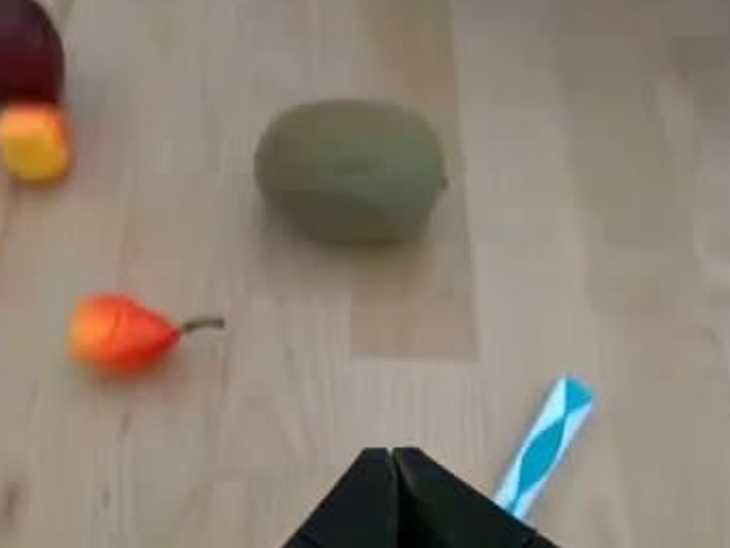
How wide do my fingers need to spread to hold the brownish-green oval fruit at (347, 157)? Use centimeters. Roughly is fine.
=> 7 centimeters
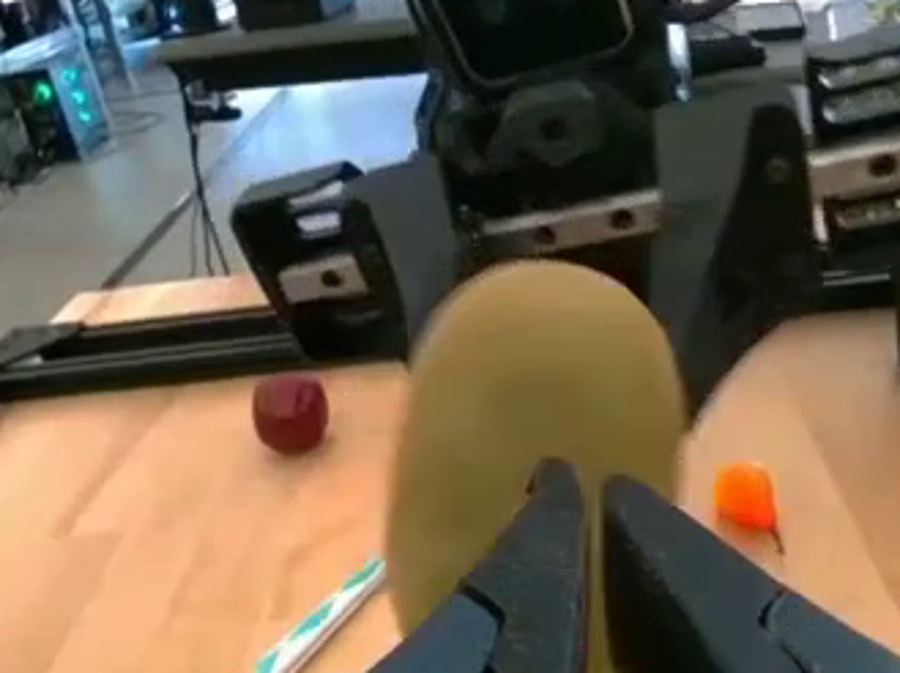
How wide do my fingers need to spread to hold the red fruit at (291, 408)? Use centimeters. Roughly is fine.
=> 4 centimeters
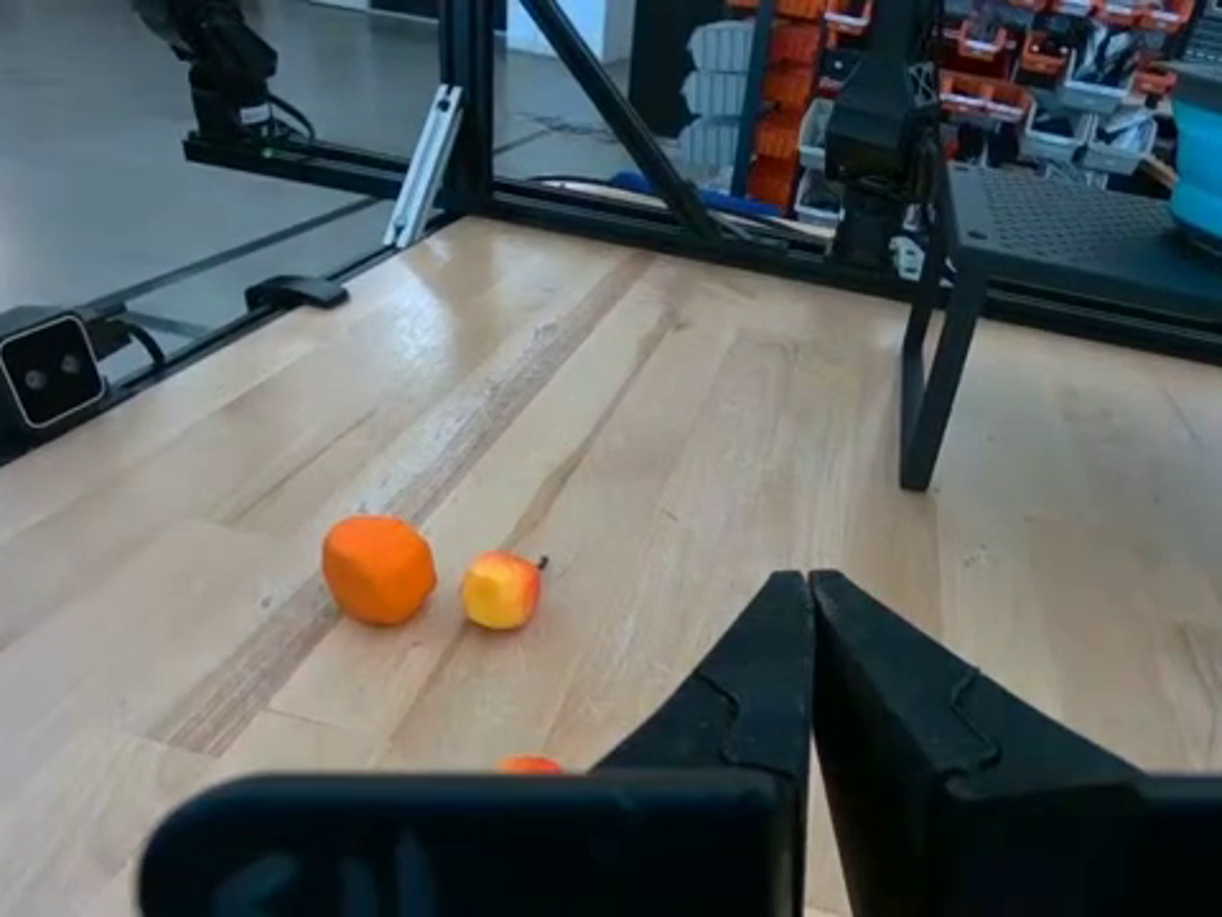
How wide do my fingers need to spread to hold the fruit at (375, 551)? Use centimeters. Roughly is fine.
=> 4 centimeters
